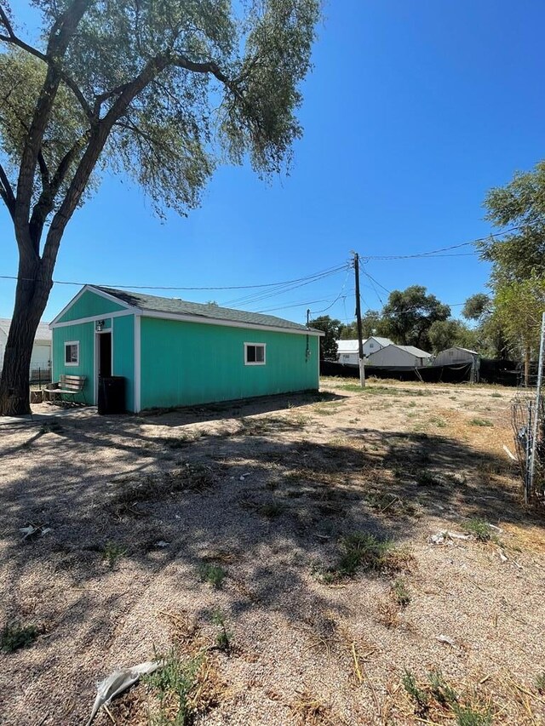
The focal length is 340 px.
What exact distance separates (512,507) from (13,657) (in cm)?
395

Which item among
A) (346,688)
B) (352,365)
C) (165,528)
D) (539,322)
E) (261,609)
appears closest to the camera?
(346,688)

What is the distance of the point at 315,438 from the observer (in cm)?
621

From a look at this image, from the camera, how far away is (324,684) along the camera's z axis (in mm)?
1437

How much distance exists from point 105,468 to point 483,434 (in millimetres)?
6825

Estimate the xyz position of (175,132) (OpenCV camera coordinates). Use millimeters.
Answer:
(-2799, -6683, 9820)

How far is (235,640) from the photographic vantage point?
165 cm

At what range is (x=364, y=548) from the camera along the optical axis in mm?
2486

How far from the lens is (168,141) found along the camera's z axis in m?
10.1

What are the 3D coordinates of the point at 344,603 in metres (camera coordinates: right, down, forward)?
(0.41, 1.37, 1.93)

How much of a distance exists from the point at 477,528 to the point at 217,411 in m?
7.05

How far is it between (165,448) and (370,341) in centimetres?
3644

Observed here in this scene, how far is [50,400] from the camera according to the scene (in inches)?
436

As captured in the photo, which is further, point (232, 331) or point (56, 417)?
point (232, 331)

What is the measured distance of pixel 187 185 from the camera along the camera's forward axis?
1085 cm

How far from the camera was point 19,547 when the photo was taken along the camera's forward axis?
8.15 feet

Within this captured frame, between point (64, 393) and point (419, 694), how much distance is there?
1178 centimetres

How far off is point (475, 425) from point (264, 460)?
5.58 m

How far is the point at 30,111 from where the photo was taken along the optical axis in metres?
8.98

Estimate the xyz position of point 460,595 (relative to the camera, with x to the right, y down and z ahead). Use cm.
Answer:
(111, 138, 201)

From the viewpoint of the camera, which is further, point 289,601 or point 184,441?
point 184,441

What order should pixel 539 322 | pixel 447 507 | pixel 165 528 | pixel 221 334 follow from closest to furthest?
pixel 165 528
pixel 447 507
pixel 539 322
pixel 221 334

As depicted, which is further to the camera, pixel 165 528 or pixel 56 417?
pixel 56 417
